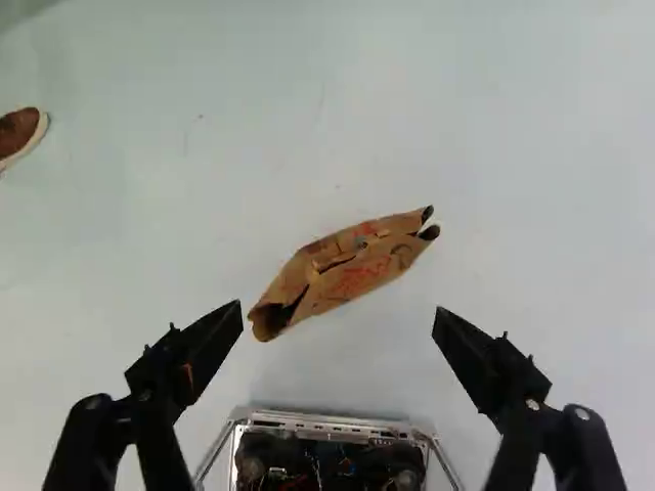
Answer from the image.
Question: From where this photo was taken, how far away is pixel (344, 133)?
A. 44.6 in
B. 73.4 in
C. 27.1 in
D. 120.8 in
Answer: C. 27.1 in

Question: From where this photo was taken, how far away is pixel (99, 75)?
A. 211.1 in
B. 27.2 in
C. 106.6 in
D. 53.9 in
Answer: B. 27.2 in

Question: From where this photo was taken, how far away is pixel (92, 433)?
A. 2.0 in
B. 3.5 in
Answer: B. 3.5 in

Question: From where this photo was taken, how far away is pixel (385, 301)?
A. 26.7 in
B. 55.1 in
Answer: A. 26.7 in

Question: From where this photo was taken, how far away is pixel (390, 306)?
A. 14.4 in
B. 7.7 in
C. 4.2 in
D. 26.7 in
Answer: D. 26.7 in

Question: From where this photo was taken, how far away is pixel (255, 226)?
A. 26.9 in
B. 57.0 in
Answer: A. 26.9 in

